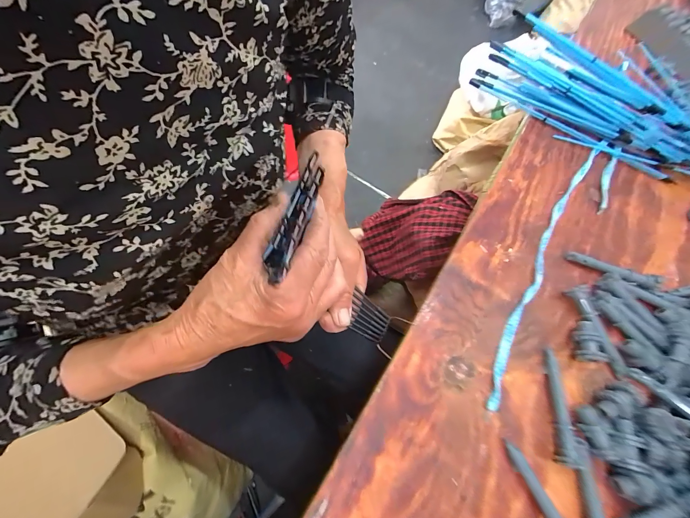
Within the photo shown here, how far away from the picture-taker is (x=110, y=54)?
0.12 m

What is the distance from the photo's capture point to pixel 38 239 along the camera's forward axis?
13.9 centimetres

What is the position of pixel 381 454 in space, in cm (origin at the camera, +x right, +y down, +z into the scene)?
(3.0, 16.2, 24.1)

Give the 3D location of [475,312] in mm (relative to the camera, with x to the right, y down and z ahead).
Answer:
(134, 55, 299)

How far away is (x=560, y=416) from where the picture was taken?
262mm

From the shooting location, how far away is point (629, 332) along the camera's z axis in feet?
0.99

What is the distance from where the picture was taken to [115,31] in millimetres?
115

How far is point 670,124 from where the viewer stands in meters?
0.40

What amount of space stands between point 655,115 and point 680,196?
117mm

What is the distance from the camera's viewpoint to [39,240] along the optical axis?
0.14 metres

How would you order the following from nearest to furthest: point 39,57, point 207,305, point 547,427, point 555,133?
point 39,57
point 207,305
point 547,427
point 555,133

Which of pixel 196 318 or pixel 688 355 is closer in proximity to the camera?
pixel 196 318

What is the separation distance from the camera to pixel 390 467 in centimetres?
23.8

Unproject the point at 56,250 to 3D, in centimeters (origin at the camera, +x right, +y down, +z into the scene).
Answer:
(-16.0, -0.5, 16.1)

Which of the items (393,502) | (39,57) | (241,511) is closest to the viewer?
(39,57)

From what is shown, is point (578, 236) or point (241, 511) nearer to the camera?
point (578, 236)

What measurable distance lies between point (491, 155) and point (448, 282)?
1.762 feet

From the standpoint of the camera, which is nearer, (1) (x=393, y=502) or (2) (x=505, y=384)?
(1) (x=393, y=502)

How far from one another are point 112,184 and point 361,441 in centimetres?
25.1

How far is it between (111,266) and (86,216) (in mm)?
46

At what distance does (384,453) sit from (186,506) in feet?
1.65

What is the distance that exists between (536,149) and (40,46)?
488 millimetres

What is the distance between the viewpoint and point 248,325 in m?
0.20
